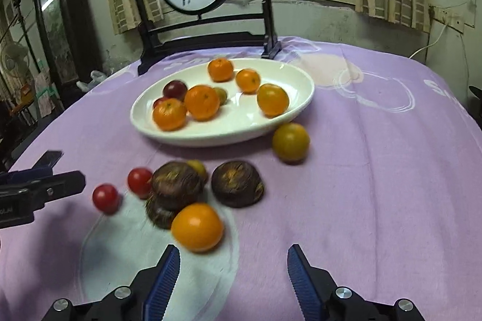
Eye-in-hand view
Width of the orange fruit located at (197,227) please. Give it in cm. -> ~3.5 cm
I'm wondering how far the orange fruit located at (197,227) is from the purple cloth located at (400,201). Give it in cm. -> ~18.0 cm
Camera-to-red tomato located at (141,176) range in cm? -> ~19.9 cm
